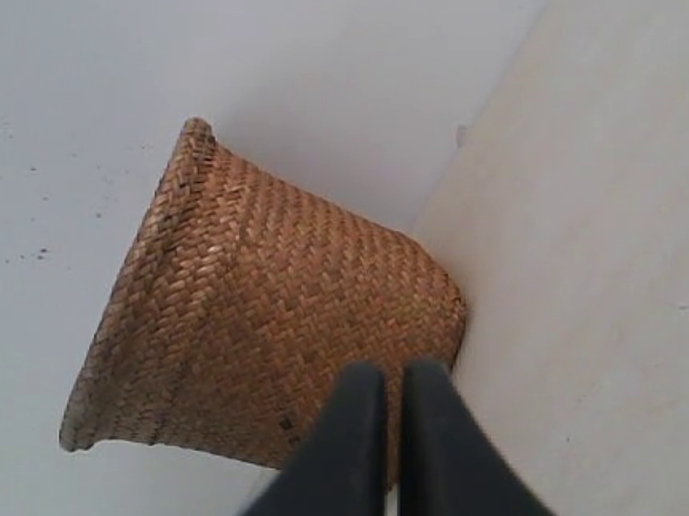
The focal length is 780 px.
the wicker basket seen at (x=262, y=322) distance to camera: 52.8 centimetres
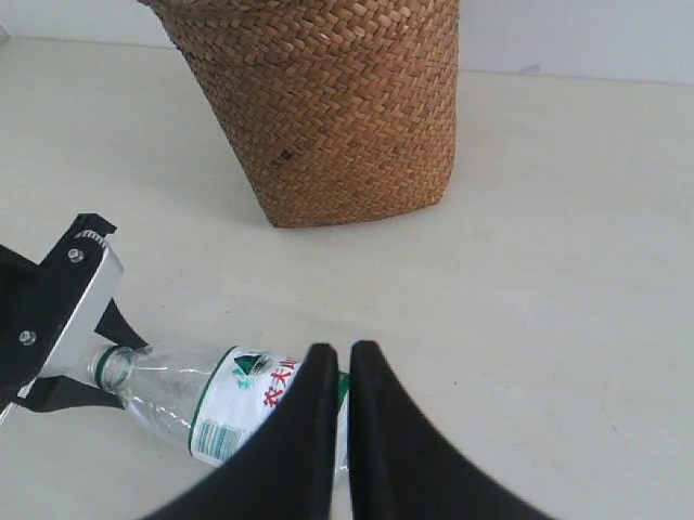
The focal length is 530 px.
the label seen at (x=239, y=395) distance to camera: 33.6 centimetres
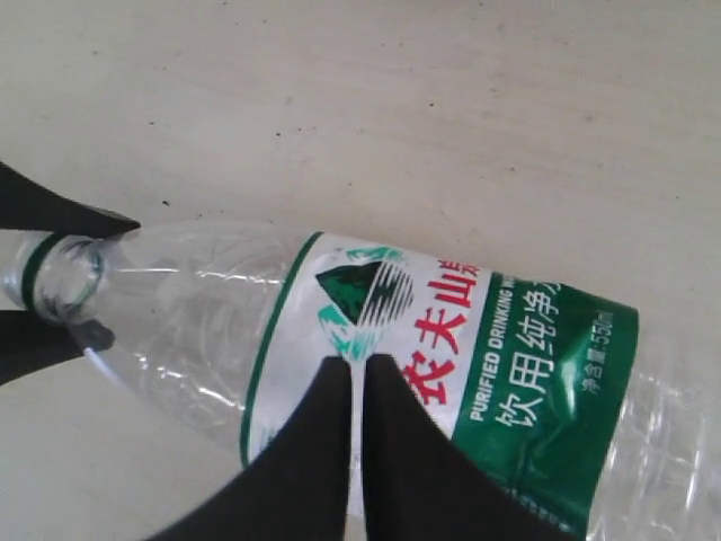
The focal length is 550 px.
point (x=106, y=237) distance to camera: 18.2 centimetres
